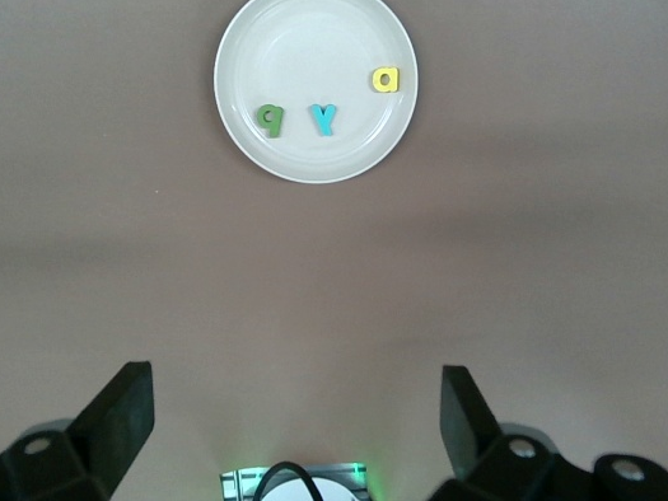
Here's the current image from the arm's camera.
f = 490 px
Measure how far the beige plate at pixel (307, 24) is from the gripper's fingertips. (Unit: inches)
~15.3 inches

